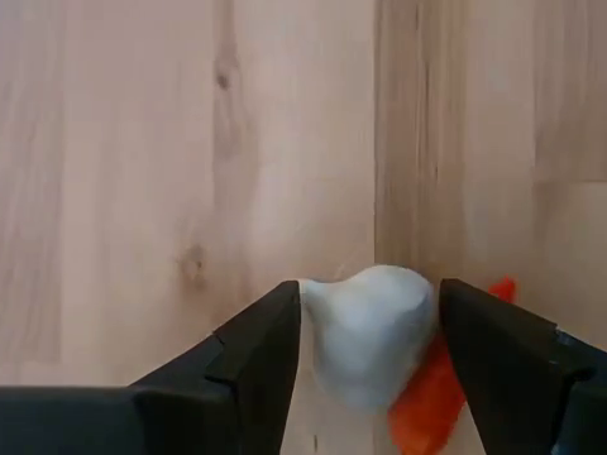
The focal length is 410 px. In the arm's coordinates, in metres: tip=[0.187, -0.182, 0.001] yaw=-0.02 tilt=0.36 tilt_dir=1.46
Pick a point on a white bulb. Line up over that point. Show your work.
White bulb: pixel (367, 335)
Where the gripper would land: (367, 303)
Offset right in the picture ≈ -0.001 m
Offset up in the picture ≈ -0.008 m
Picture right, in the arm's axes = (cos(yaw), sin(yaw)) = (cos(-0.02), sin(-0.02)) = (1.000, -0.020)
Picture up, in the arm's axes = (-sin(yaw), cos(yaw)) = (0.020, 1.000)
Move = offset right × picture right + offset up × picture up = -0.001 × (1.000, -0.020) + (-0.008) × (0.020, 1.000) = (-0.001, -0.008) m
Goal = tip + move = (0.187, -0.182) + (-0.001, -0.008) = (0.186, -0.190) m
Distance to move = √((-0.001)² + (-0.008)²) = 0.008 m
Lined up already (within 0.02 m)? 0.008 < 0.02, so yes
